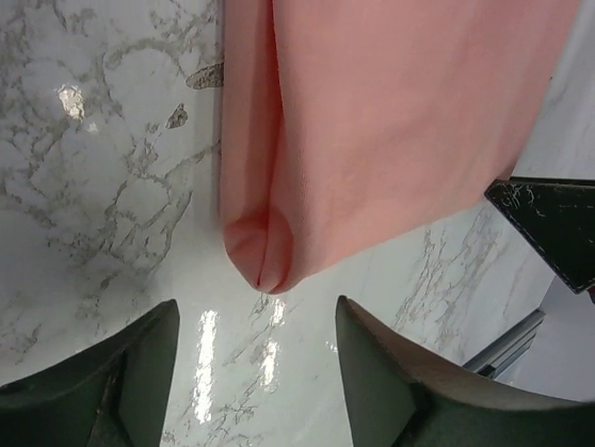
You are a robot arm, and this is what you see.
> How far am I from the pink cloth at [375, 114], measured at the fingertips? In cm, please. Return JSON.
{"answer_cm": 8.5}
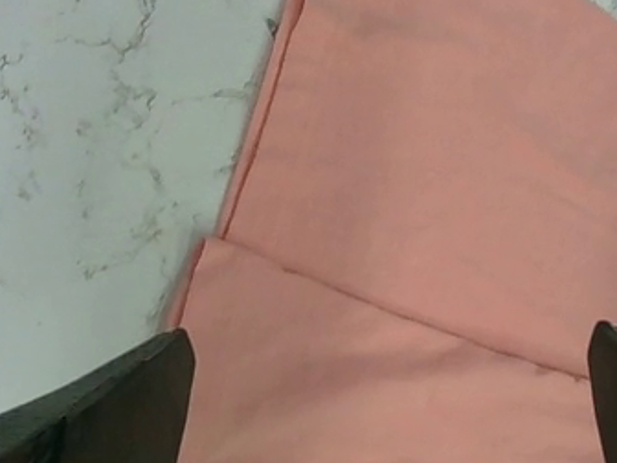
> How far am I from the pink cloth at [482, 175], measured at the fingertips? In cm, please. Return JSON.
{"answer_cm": 25.5}
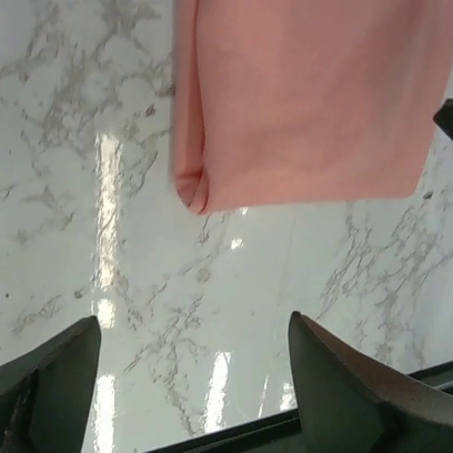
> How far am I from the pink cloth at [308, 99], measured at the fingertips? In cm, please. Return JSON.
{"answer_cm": 21.7}
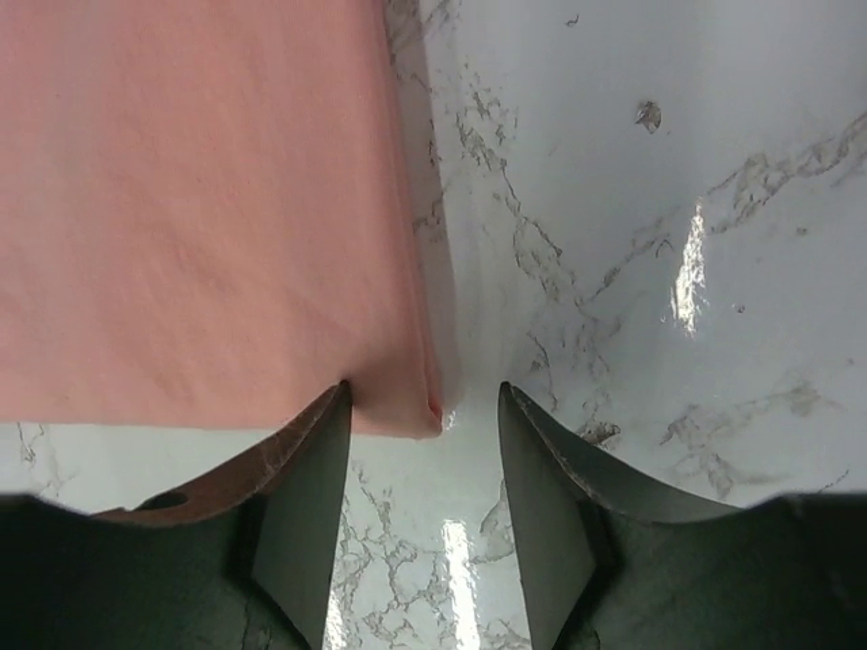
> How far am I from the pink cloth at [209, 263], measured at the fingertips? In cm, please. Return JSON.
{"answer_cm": 7.1}
